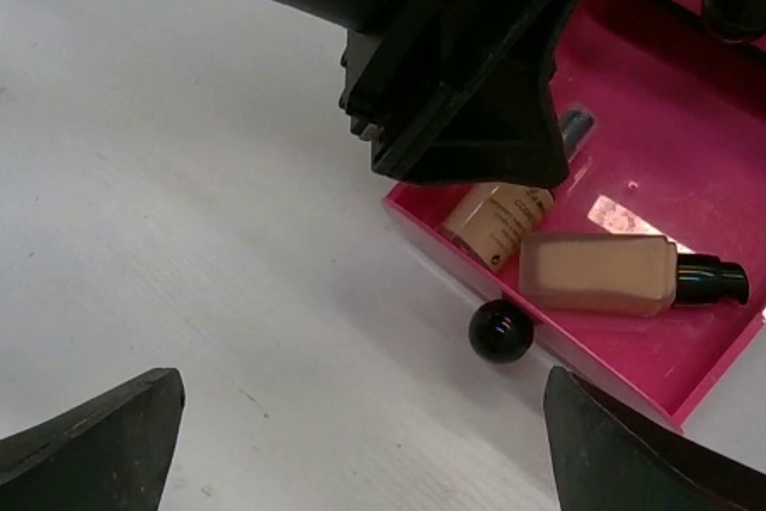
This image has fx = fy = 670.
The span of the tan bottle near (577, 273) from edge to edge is 0.035 m.
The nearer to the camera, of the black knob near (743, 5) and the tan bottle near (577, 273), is the black knob.
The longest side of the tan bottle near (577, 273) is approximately 0.099 m.
